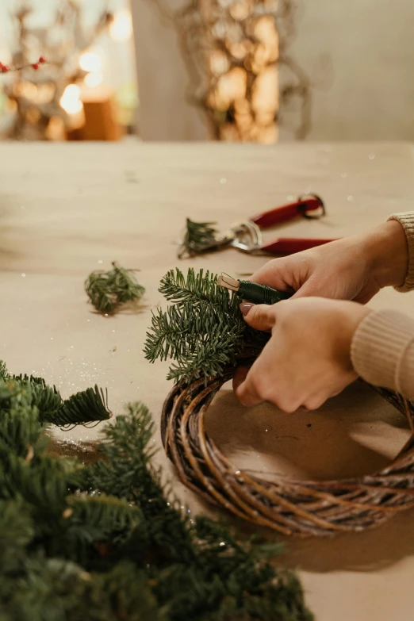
<question>Along the camera's viewing axis, how much farther is the red-handled pruning shears at (260, 221) than the evergreen sprig at (198, 327)? Report lengths in m. Number only.</question>
<answer>0.310</answer>
<question>Work out how far the evergreen sprig at (198, 327) is from pixel (134, 200). Report lengths in m. Number only.</question>
<answer>0.456</answer>
<question>Does pixel (354, 459) sit beyond the 0.3 metres mark from the camera?</question>
<answer>yes</answer>
<question>How much distance separates the camera from the red handle at (292, 245)? Report lengths in m. Number only.</question>
<answer>0.943</answer>
<question>Pixel (134, 200) — depth? Report lengths in m. Number only.</question>
<answer>1.124</answer>
<question>Estimate, in the real 3D scene, the distance from the red-handled pruning shears at (260, 221) to the red handle at (292, 245). Report lengths in m. Number only.</question>
<answer>0.088</answer>
